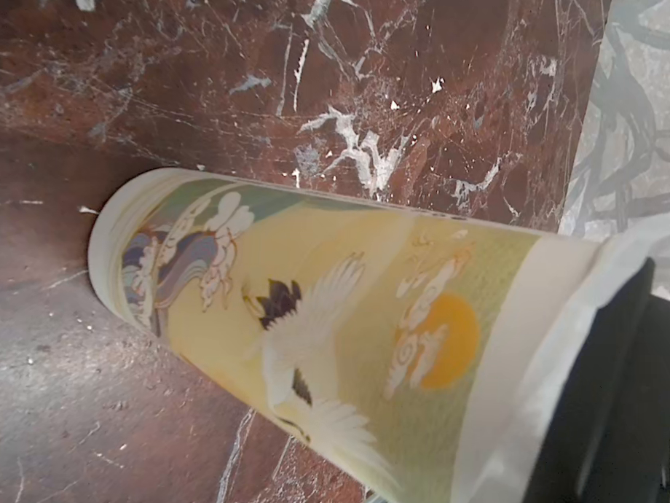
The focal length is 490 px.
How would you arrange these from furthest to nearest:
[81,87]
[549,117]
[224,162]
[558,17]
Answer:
[549,117], [558,17], [224,162], [81,87]

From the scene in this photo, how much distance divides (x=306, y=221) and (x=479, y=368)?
0.212 ft

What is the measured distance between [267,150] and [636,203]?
633mm

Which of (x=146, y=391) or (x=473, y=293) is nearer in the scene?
(x=473, y=293)

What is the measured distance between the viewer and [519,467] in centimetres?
7.8

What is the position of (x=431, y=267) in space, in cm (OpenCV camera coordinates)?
(2.1, 0.3, 10.3)

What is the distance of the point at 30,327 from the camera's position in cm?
19.2

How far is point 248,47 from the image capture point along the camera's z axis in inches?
8.80

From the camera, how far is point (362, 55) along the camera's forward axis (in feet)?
0.898

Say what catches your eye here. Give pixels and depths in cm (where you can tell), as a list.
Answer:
- black lid (593,396)
- leak-proof paper (510,470): 7.9 cm
- milk tea cup (344,312): 10.9 cm

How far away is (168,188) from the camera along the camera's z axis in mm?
187

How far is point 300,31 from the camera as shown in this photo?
23.9cm

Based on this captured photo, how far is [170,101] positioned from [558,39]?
43.8 cm

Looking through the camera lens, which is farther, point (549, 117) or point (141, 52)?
point (549, 117)

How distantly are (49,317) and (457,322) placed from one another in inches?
6.17

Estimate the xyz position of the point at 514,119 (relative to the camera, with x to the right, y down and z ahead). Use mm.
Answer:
(175, -120, 449)

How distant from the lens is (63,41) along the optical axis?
17.7 cm

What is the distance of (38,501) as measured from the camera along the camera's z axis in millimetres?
209
